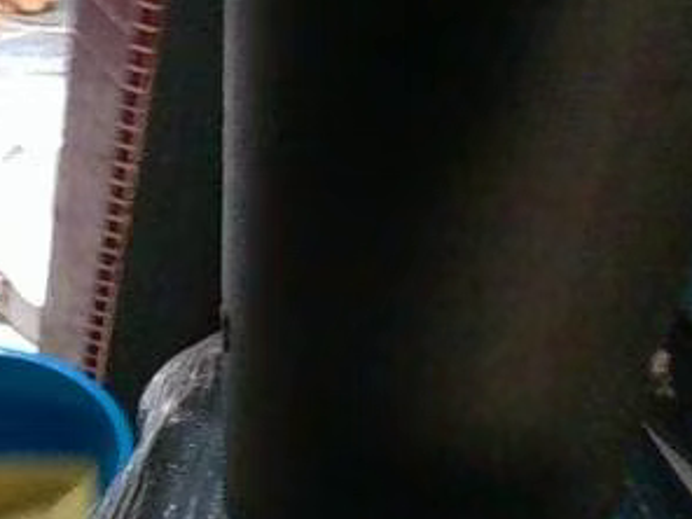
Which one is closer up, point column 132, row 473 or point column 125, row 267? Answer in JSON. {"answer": "point column 132, row 473"}
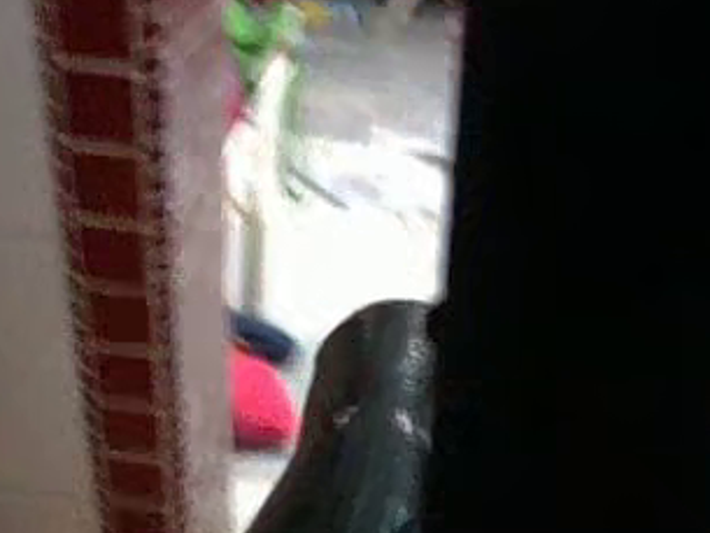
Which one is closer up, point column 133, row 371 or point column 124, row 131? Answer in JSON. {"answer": "point column 124, row 131"}
